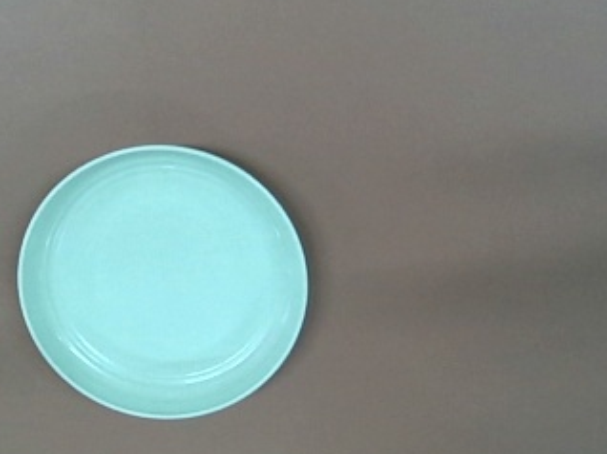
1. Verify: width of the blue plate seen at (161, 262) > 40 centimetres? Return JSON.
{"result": false}
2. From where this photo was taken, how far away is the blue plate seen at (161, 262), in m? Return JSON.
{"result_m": 0.526}
